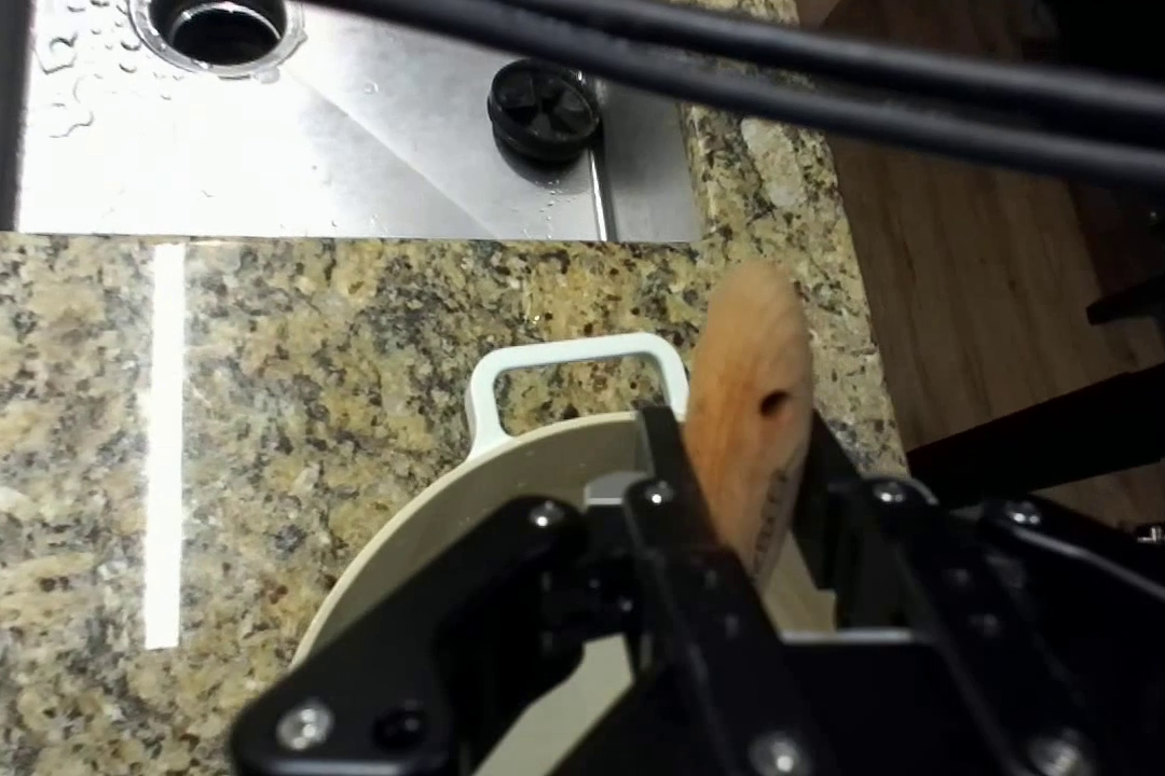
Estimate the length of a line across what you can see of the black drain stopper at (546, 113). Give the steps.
Real size: about 8.4 cm
Opposite edges: (488, 98), (597, 127)
Size in the image = sqrt((597 - 488)^2 + (127 - 98)^2) = 113 px
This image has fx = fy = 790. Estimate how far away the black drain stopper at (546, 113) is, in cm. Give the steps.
Distance from the camera = focal length * real size / size in the image = 790 * 8.4 / 113 = 58.7 cm
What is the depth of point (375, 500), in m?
0.348
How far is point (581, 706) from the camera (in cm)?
33.1
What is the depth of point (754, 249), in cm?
44.4
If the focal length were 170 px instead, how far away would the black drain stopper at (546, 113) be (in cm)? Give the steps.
Distance from the camera = focal length * real size / size in the image = 170 * 8.4 / 113 = 12.6 cm
